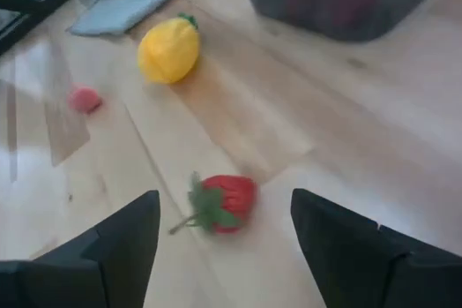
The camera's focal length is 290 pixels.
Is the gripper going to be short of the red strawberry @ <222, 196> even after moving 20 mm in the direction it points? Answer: Yes
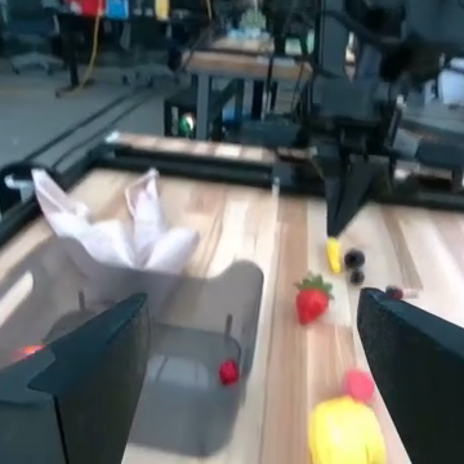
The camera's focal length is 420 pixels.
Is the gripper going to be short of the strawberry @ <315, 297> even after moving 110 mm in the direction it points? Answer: Yes
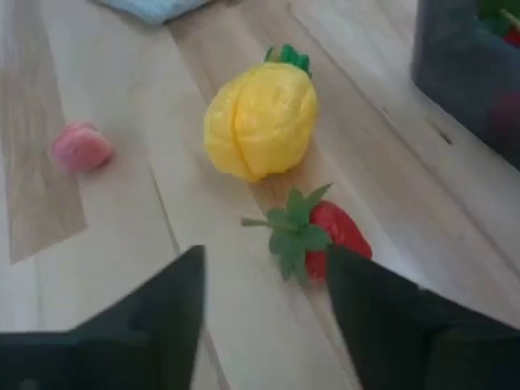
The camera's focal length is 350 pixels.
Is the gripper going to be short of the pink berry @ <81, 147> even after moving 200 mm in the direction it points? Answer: No
